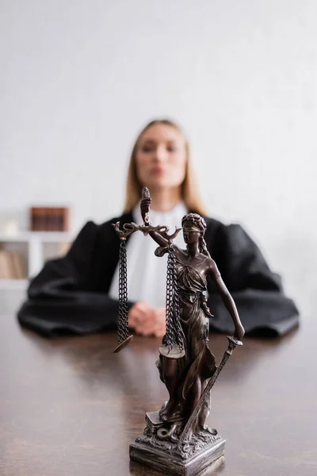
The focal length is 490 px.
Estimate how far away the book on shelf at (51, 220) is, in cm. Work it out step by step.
Endpoints: (30, 219), (68, 219)
Real size ≈ 27.7 cm
Apparent size = 68 - 30 = 38 px
Depth = focal length × real size / apparent size = 490 × 27.7 / 38 = 357.2 cm
